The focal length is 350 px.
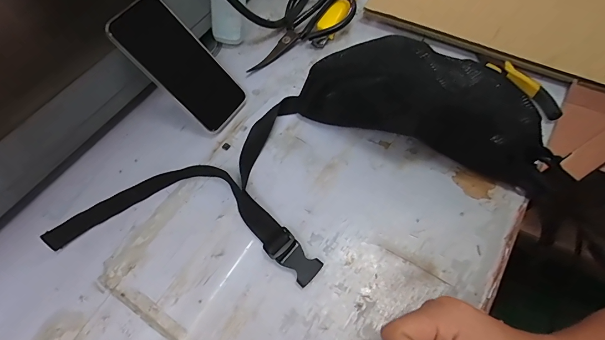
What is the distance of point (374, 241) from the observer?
36.6 cm

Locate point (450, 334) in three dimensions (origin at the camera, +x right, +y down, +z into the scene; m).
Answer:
(0.097, 0.108, 0.230)

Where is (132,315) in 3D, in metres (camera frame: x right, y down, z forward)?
(-0.166, 0.142, 0.329)

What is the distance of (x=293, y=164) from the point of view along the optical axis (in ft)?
1.367

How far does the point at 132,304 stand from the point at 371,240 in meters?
0.249

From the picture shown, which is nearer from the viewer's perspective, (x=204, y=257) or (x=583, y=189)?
(x=204, y=257)

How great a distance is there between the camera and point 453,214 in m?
0.381

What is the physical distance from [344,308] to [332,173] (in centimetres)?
14.9

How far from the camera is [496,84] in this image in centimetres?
41.5

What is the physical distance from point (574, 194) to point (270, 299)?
1.031m

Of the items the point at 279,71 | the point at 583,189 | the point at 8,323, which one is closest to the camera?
the point at 8,323

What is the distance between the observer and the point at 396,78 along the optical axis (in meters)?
0.379

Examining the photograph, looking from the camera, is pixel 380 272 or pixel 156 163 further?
pixel 156 163

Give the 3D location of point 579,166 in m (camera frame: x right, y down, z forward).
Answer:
(0.724, -0.008, 0.940)

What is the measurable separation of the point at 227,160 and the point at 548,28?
0.761m

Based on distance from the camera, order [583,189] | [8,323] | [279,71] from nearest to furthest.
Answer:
1. [8,323]
2. [279,71]
3. [583,189]

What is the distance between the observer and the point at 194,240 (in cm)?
36.7

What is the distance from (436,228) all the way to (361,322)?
0.419 ft

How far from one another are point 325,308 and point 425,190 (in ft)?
0.565

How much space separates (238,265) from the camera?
0.352m

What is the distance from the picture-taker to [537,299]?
1.056 m

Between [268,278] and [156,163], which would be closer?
[268,278]

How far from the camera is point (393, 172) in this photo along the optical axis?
0.408 meters
